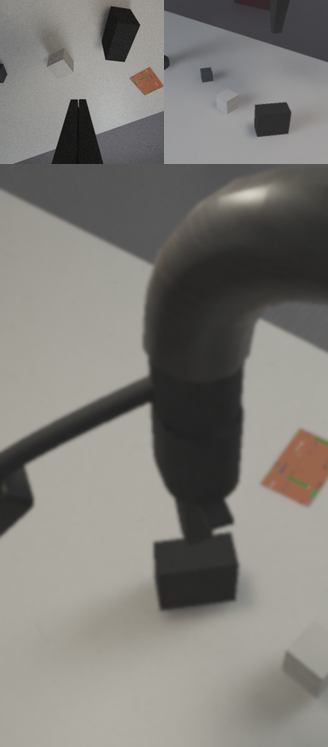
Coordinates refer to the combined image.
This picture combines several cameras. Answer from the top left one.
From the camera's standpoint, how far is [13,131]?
1.819 ft

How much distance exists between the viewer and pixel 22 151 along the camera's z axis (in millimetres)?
669

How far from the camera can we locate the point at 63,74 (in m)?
0.329

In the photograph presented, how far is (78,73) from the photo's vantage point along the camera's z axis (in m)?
0.379

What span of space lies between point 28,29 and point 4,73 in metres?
0.121

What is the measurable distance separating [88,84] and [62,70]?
0.104 metres

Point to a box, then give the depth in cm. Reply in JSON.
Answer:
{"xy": [119, 33], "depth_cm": 24.2}

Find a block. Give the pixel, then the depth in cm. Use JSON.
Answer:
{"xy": [60, 63], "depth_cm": 31.0}

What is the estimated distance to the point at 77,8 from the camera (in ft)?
0.899

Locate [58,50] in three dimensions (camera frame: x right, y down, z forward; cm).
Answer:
(-4.8, -6.4, 33.2)

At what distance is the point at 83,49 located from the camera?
1.093 ft

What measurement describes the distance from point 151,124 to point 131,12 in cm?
174.5

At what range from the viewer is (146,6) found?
0.275 m

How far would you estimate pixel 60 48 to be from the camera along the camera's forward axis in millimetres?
330

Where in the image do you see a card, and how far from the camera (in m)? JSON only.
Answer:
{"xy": [146, 81], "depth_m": 0.403}

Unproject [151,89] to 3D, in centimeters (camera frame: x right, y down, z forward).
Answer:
(18.2, 2.0, 42.5)

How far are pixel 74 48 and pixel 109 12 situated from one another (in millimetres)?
98
